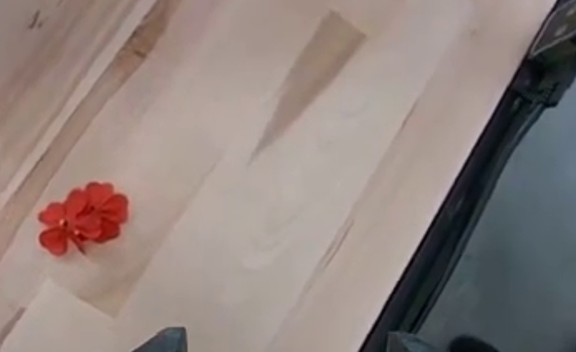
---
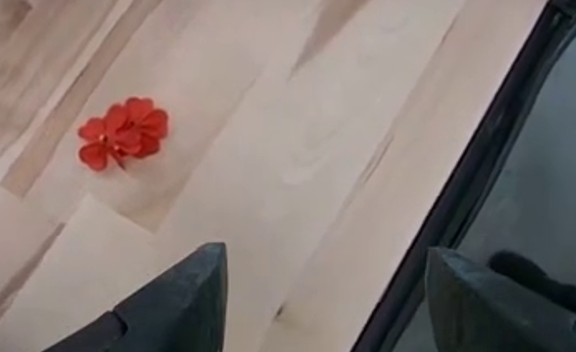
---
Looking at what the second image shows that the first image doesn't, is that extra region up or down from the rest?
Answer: down
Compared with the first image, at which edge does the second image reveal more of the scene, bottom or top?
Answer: bottom
